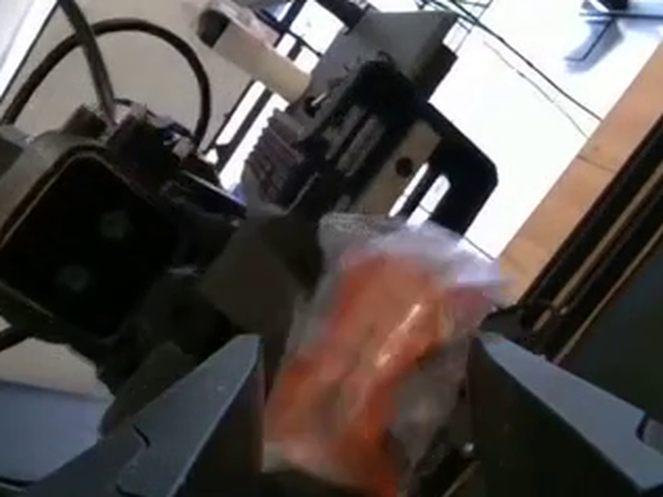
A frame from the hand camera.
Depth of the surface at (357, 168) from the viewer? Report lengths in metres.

about 0.194 m

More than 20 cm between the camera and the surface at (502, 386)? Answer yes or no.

no

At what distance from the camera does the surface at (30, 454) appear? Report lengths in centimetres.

about 295.5 cm

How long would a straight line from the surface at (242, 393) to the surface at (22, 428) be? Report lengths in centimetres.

about 349.3 cm

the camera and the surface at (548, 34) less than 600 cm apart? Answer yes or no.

yes

